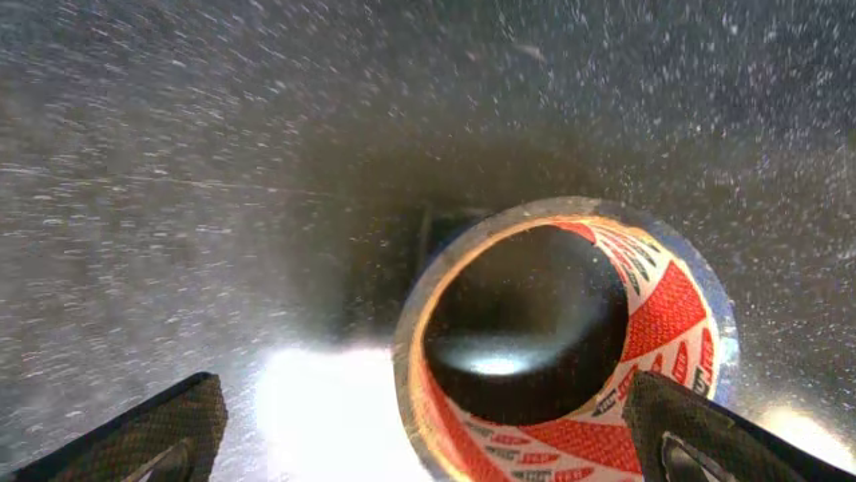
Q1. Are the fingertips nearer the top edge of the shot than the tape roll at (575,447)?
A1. Yes.

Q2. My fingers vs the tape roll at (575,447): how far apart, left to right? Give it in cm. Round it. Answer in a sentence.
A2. Relative to the jaws, the side-to-side position of the tape roll at (575,447) is 5 cm right.

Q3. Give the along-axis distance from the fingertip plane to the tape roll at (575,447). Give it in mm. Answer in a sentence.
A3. The fingertips would draw even with the tape roll at (575,447) after a forward move of 18 mm.

